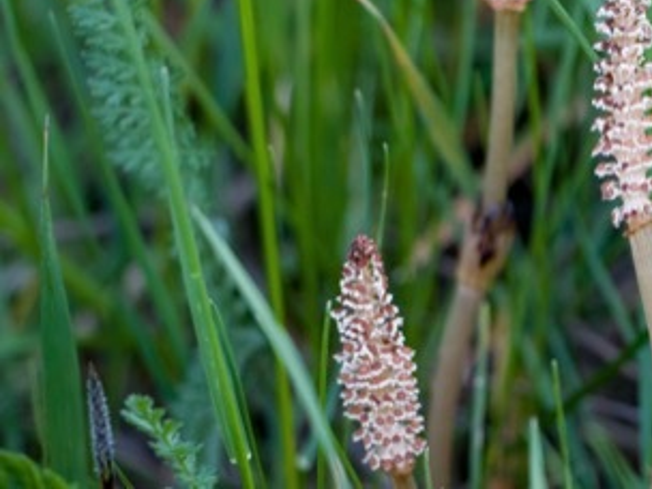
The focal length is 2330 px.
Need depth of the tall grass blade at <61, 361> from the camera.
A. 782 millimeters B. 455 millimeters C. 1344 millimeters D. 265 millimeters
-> D. 265 millimeters
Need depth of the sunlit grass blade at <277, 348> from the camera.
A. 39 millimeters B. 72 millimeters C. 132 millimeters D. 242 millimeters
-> D. 242 millimeters
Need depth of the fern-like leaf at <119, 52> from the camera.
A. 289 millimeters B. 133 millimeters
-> A. 289 millimeters
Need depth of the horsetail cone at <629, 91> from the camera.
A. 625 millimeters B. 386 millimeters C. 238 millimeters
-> C. 238 millimeters
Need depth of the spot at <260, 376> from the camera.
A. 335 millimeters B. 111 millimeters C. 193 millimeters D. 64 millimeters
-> A. 335 millimeters
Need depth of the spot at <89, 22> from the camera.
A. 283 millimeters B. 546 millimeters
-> A. 283 millimeters
